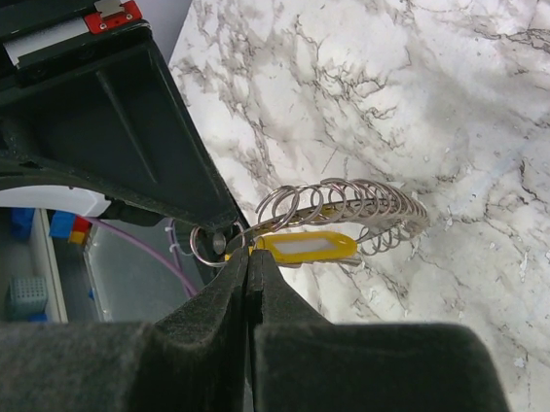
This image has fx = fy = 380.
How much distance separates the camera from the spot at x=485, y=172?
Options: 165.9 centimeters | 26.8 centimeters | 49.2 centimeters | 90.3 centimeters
26.8 centimeters
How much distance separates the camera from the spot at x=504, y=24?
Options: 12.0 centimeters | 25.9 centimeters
25.9 centimeters
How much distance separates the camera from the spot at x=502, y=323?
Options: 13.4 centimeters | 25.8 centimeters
25.8 centimeters
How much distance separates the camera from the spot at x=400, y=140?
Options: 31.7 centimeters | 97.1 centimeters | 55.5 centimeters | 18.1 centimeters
31.7 centimeters
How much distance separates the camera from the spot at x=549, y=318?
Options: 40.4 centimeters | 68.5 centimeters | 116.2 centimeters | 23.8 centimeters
23.8 centimeters
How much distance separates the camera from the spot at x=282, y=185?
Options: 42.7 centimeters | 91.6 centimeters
42.7 centimeters
